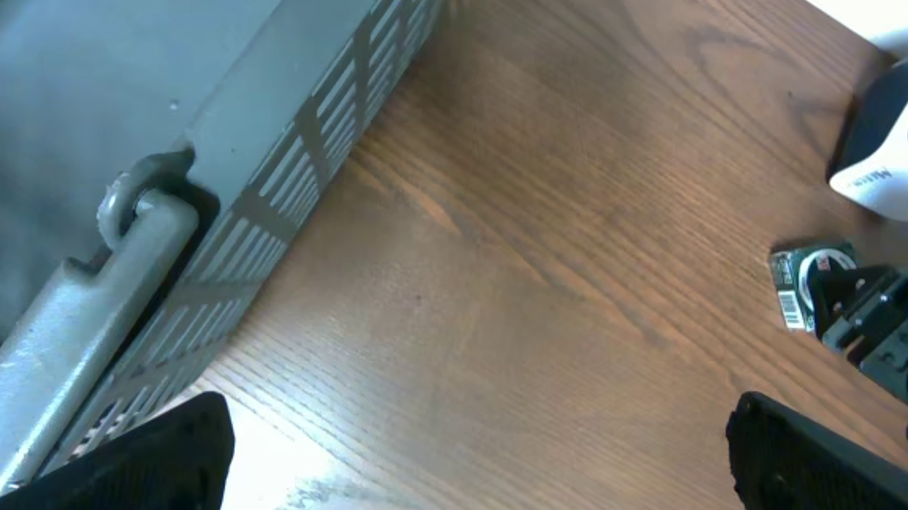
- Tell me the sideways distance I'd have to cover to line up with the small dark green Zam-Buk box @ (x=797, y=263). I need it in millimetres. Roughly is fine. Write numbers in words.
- Two hundred fifty-six millimetres right.
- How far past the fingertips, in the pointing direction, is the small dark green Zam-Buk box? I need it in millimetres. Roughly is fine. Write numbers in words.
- Two hundred eighty-eight millimetres.
